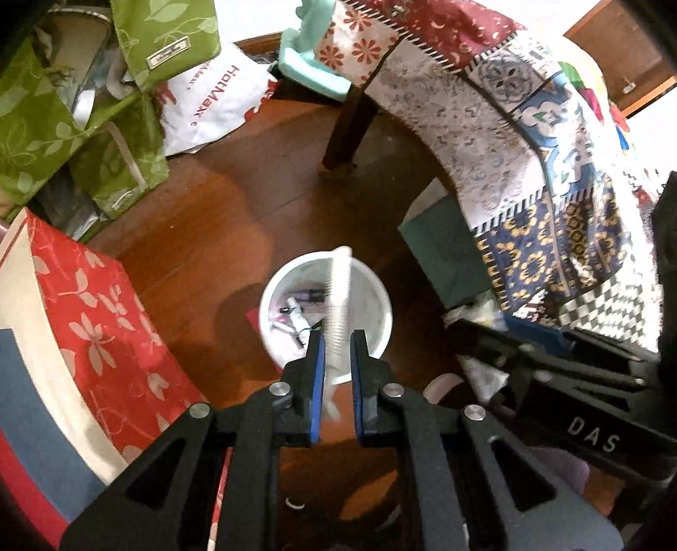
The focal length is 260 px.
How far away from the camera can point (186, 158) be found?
536mm

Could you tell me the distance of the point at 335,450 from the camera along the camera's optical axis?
50.1 centimetres

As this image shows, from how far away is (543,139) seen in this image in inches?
6.74

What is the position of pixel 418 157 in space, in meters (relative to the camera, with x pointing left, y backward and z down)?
(-0.240, -0.711, -0.355)

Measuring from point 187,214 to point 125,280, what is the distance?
0.682 ft

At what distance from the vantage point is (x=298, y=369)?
9.4cm

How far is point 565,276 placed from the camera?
9.34 inches

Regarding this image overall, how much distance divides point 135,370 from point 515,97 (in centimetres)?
59.0

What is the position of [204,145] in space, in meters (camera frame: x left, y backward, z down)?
(0.341, -0.547, -0.330)

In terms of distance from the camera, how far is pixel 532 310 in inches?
10.65

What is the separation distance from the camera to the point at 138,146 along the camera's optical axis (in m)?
0.370

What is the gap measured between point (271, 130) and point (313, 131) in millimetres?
116

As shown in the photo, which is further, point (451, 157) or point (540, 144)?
point (451, 157)

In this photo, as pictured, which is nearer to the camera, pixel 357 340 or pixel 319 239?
pixel 357 340

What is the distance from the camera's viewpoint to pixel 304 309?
0.519 meters

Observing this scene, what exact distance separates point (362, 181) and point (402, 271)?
24.9cm

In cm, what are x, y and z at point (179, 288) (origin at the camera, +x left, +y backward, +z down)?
(33.9, -48.7, 2.7)

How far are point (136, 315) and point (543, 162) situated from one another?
2.126ft

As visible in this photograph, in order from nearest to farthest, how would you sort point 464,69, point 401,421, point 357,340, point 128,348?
point 401,421 → point 357,340 → point 464,69 → point 128,348

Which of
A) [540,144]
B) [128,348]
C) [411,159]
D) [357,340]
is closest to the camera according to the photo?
[357,340]

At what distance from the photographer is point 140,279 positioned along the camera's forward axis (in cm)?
46.3

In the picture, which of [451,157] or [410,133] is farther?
[410,133]

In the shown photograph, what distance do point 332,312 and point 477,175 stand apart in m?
0.220
